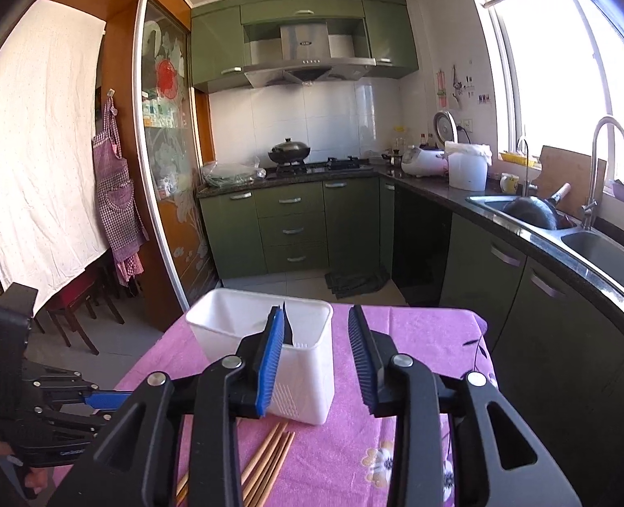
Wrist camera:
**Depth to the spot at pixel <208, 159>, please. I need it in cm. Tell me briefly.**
The depth is 186.4cm.

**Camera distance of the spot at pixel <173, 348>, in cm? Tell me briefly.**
It's 39.0cm away.

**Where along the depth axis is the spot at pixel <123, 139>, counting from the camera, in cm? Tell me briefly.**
Close to 91.1cm.

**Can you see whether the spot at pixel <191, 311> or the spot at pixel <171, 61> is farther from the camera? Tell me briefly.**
That would be the spot at pixel <171, 61>.

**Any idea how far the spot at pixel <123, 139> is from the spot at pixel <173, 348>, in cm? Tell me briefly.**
My estimate is 116.0cm.

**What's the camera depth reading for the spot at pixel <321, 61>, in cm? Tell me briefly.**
Looks like 135.9cm.

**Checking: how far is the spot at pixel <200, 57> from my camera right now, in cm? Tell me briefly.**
Around 129.9cm.

